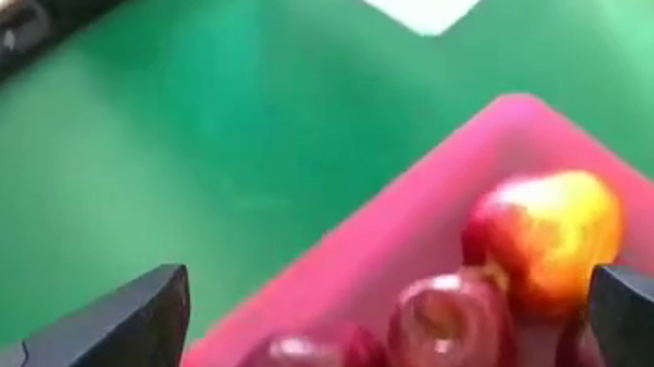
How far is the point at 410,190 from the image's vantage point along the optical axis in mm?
345

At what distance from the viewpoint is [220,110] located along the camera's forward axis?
47.6cm

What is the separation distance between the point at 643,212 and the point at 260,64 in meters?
0.312

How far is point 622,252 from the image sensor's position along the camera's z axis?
31.8cm

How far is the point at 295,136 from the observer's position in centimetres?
44.9

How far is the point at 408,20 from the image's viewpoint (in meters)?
0.486

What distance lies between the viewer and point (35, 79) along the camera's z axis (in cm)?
53.8

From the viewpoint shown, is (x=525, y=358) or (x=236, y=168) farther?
(x=236, y=168)

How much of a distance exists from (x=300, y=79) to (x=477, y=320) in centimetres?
26.6

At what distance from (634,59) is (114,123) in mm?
406

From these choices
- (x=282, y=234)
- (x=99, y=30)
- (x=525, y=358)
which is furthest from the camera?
(x=99, y=30)

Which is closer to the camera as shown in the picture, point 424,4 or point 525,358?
point 525,358

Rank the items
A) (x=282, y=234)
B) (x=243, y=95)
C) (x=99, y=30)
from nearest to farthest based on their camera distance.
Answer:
(x=282, y=234)
(x=243, y=95)
(x=99, y=30)

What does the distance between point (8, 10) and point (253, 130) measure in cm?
29.4

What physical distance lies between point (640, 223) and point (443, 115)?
0.167 metres

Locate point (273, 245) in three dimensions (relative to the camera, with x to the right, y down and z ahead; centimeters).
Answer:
(-3.6, 4.2, 40.5)

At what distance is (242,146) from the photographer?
0.453 meters

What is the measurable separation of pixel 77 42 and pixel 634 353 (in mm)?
560

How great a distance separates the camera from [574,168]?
330 mm

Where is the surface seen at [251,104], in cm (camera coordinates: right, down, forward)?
(-5.9, -6.2, 47.3)

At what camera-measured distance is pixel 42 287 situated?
42.3 centimetres

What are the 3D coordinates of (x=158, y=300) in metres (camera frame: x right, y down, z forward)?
(-0.026, 0.018, 0.092)

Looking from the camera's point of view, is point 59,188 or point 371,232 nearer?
point 371,232
